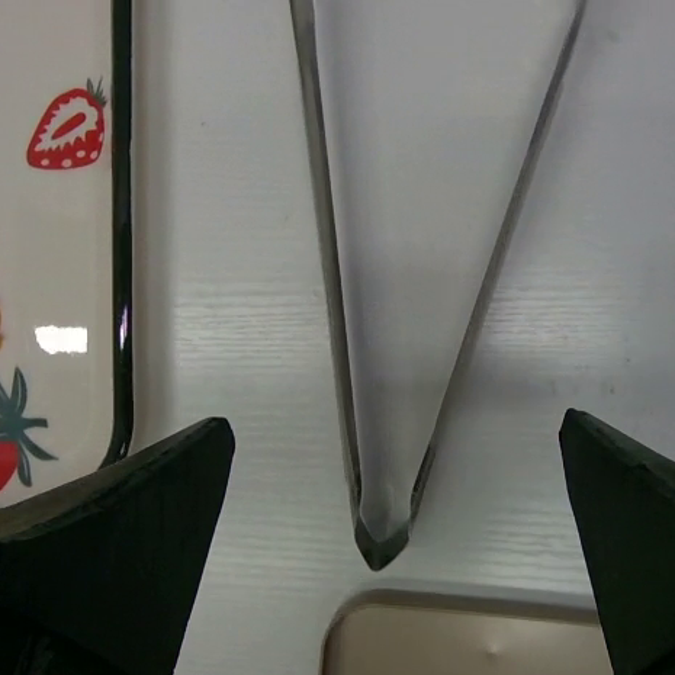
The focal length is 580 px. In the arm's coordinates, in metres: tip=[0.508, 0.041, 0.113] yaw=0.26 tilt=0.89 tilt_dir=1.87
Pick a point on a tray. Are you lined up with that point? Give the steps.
Tray: pixel (39, 68)
Spot straight below the gripper: (412, 403)
Gap right in the image: about -0.145 m
Gap up in the image: about 0.134 m
Image right, in the arm's axes = (cos(yaw), sin(yaw)) = (cos(0.26), sin(0.26)) = (0.966, 0.257)
Image up, in the arm's axes = (-sin(yaw), cos(yaw)) = (-0.257, 0.966)
Move = gap right * image right + gap up * image up = -0.145 * (0.966, 0.257) + 0.134 * (-0.257, 0.966) = (-0.175, 0.092) m
New position = tip + move = (0.508, 0.041) + (-0.175, 0.092) = (0.333, 0.133) m
Length of the move = sqrt((-0.175)^2 + 0.092^2) = 0.198 m
Lined up (within 0.02 m)? 0.198 >= 0.02, so no
